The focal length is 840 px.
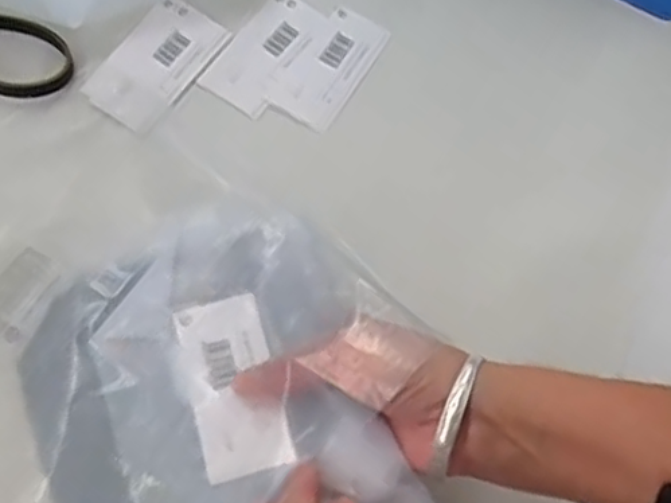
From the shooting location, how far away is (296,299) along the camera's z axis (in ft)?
1.312

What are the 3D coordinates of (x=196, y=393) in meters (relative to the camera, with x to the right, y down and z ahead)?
(-0.064, 0.065, 0.387)

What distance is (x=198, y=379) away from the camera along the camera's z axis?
390 millimetres

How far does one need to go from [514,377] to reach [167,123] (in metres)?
0.246

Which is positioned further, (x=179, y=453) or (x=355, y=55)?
(x=355, y=55)

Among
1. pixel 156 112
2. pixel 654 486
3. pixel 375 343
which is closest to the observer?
pixel 654 486

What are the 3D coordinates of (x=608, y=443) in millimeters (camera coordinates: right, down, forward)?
(109, 77, 336)

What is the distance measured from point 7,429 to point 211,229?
0.454 ft

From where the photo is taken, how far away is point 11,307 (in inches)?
16.43

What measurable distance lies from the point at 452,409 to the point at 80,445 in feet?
0.553

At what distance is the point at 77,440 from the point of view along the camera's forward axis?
14.97 inches

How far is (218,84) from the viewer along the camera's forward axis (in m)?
0.504

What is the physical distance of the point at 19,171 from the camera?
482 millimetres

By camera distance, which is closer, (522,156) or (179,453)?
(179,453)

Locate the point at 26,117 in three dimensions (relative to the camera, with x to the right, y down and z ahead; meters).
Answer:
(-0.182, -0.079, 0.496)

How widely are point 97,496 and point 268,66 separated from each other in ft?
0.884

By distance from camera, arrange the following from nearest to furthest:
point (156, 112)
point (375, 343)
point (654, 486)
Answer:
point (654, 486)
point (375, 343)
point (156, 112)

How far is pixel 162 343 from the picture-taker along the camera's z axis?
0.394 meters

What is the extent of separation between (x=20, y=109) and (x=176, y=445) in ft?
0.780

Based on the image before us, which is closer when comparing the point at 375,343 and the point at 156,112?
the point at 375,343

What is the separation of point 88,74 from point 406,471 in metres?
0.305

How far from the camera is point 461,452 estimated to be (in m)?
0.359

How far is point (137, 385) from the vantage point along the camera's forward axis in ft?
1.270
